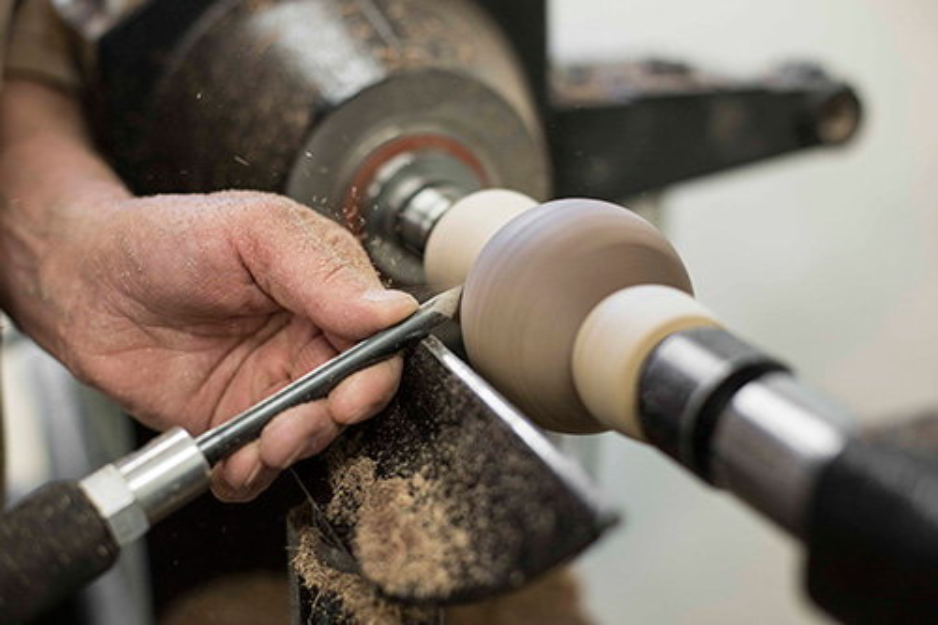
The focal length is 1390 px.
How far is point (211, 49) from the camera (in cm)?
75.7
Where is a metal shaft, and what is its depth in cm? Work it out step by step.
Location: (327, 376)
Edges: (201, 451), (460, 295)
Size in pixels = sqrt((460 - 201)^2 + (451 - 295)^2) = 302 px
True size: about 12.5 cm
Distance = focal length * true size / size in pixels = 1390 * 12.5 / 302 = 57.5 cm
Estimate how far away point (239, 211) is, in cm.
61.8
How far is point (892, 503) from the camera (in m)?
0.425
